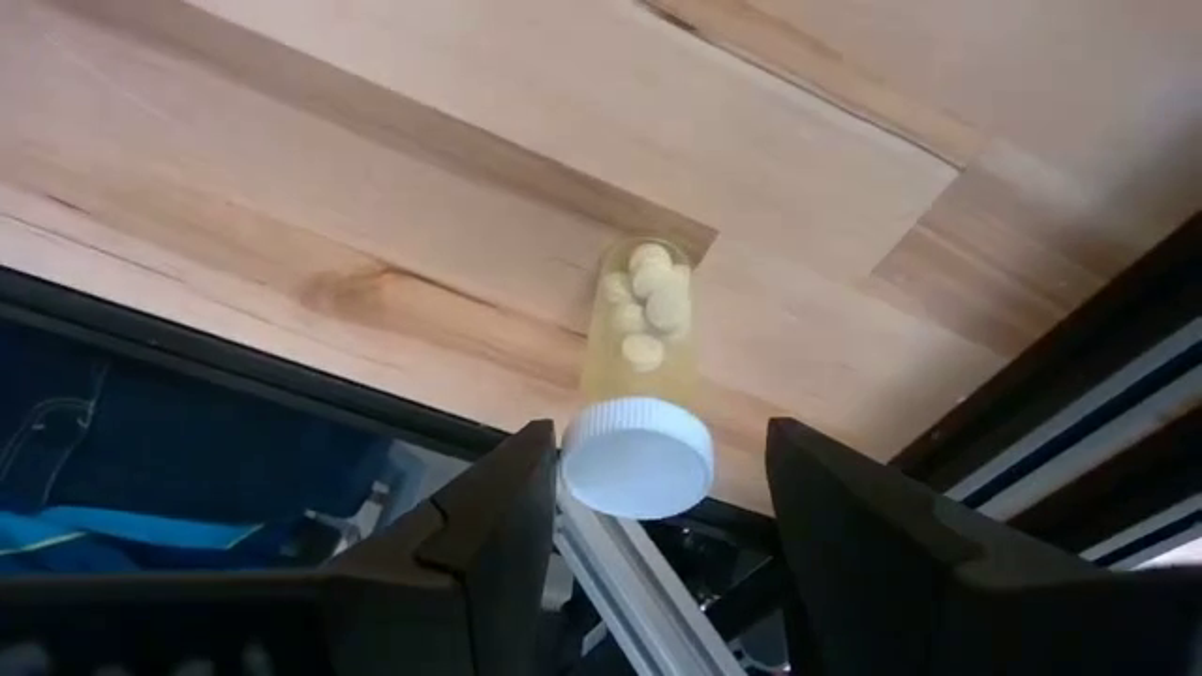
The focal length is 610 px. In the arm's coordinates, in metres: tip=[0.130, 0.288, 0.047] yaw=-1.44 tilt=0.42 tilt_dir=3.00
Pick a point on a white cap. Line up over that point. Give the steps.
White cap: pixel (639, 466)
Going straight down, the gripper lands at: (671, 443)
Gap right in the image ≈ -0.005 m
Gap up in the image ≈ 0.004 m
Image right, in the arm's axes = (cos(yaw), sin(yaw)) = (cos(-1.44), sin(-1.44)) = (0.130, -0.991)
Image up, in the arm's axes = (-sin(yaw), cos(yaw)) = (0.991, 0.130)
Move = gap right × image right + gap up × image up = -0.005 × (0.130, -0.991) + 0.004 × (0.991, 0.130) = (0.003, 0.005) m
Target = tip + move = (0.130, 0.288) + (0.003, 0.005) = (0.133, 0.293) m
Distance to move = √(0.003² + 0.005²) = 0.006 m
Lined up already (within 0.02 m)? 0.006 < 0.02, so yes
